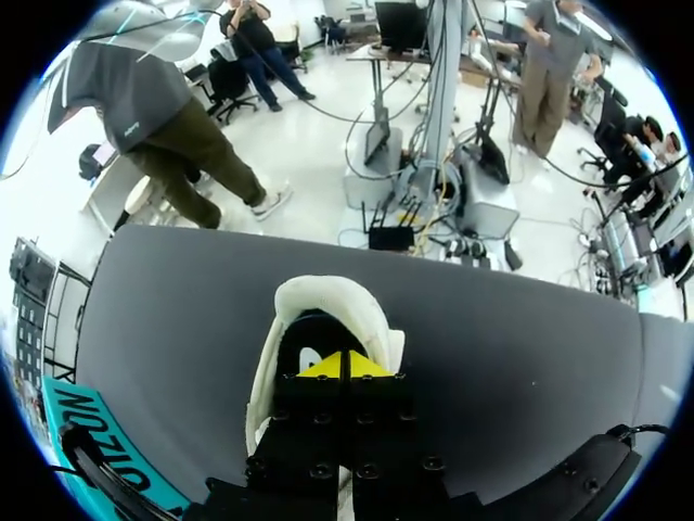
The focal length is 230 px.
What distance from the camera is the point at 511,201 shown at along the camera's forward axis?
0.741m

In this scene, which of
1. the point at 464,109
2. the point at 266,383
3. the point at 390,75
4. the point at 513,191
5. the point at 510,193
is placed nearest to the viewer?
the point at 266,383

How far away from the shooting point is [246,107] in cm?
225.1

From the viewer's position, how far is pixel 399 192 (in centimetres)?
93.6

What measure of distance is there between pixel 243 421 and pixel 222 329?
0.103 meters

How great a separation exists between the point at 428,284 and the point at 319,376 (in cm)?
15.8

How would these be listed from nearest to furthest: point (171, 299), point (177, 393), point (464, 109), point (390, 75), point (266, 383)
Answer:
1. point (266, 383)
2. point (177, 393)
3. point (171, 299)
4. point (464, 109)
5. point (390, 75)

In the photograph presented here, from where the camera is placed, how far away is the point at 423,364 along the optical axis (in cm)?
18.1

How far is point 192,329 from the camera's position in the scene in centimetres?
22.5

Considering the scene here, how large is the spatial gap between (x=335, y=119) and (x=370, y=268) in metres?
1.966

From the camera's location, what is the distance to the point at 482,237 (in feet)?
2.955

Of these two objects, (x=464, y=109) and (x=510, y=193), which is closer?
(x=510, y=193)

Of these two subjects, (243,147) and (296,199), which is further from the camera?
(243,147)

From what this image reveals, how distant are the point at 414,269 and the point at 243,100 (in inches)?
125.97

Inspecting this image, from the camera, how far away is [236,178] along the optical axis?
0.982m

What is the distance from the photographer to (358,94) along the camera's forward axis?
1.935m

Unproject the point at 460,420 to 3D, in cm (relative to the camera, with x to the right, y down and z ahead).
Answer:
(10.0, 13.7, 15.1)

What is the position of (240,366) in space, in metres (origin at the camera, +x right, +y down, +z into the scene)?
(-0.110, 0.102, 0.200)

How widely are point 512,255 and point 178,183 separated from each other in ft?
5.674

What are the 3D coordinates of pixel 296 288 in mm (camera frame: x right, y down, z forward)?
(-25, 11, 110)

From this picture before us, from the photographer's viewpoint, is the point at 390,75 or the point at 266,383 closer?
the point at 266,383

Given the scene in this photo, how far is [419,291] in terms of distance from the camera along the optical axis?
0.694ft

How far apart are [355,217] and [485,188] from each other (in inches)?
23.84
